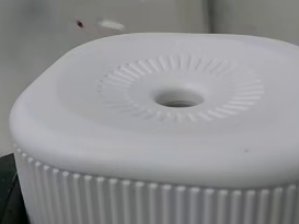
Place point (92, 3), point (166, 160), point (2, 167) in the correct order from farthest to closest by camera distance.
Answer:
point (92, 3)
point (2, 167)
point (166, 160)

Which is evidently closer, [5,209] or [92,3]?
[5,209]

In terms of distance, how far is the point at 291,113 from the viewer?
0.218ft

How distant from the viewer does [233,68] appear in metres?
0.085

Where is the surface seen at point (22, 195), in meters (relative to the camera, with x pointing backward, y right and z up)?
(-0.076, -0.023, -0.015)

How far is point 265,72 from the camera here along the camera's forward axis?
82 millimetres

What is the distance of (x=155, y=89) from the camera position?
8.0cm

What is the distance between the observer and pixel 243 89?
76 millimetres

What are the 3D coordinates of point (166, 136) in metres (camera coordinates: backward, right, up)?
(-0.060, 0.002, -0.003)

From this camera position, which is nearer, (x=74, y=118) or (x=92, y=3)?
(x=74, y=118)

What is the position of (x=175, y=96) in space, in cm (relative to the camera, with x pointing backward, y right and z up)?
(-8.1, 0.5, 0.3)

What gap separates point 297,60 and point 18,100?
5.4 cm

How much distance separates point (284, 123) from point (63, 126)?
0.033m

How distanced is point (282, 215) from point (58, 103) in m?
0.038

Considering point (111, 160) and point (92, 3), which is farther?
point (92, 3)

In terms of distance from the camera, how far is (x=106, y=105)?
71mm

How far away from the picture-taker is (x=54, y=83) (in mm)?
79

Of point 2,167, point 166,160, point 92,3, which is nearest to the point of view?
point 166,160

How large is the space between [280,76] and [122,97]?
1.17 inches

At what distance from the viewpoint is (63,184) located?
0.062m

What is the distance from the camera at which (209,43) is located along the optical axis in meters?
0.096

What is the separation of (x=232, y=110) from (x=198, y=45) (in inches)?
1.22

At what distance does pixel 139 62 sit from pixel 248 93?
26 mm
